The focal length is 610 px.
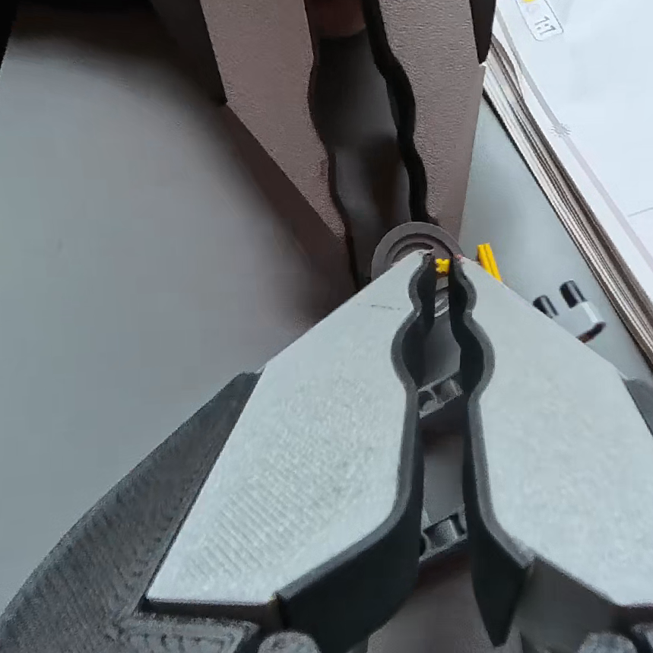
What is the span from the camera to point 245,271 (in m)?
0.214

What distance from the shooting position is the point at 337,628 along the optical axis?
0.070m

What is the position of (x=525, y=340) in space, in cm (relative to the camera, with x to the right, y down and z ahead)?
(3.5, 0.2, 10.0)

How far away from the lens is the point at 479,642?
0.461 ft

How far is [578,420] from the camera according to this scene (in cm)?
8.2

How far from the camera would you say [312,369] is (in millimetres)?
100

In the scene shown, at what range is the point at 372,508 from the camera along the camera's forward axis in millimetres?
75

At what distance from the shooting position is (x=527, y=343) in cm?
9.9

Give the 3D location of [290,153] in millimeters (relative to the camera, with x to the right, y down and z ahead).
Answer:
(-6, -45, 163)

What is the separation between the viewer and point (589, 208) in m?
0.166

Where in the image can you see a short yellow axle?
(442, 265)
